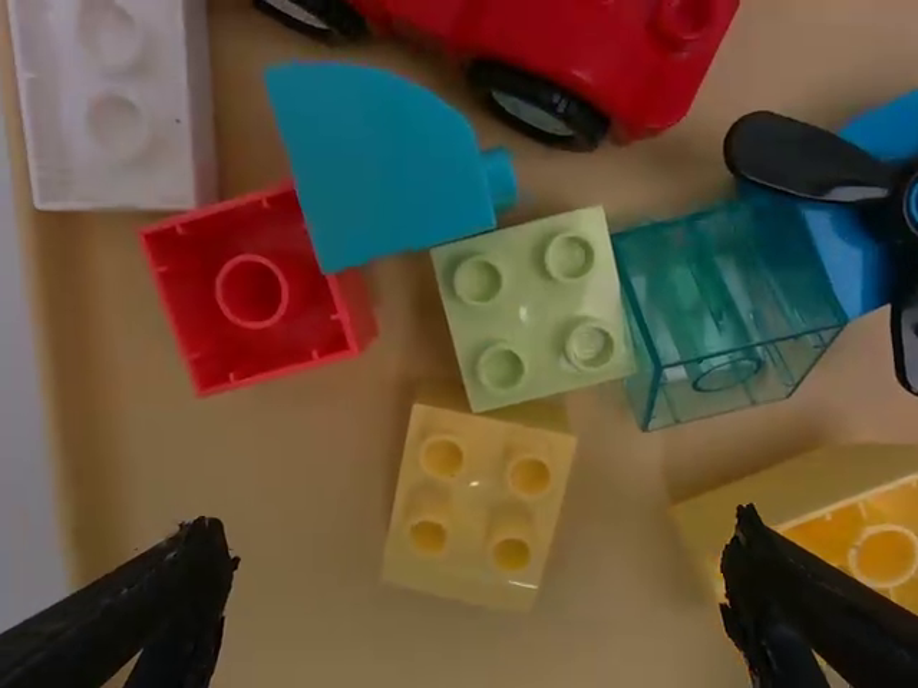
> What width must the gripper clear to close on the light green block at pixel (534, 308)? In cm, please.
3.2 cm
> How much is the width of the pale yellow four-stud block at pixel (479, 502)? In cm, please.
3.2 cm
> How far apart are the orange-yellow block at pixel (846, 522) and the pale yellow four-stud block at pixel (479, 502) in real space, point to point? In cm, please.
7.0 cm
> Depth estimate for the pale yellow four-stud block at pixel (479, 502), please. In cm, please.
11.0 cm
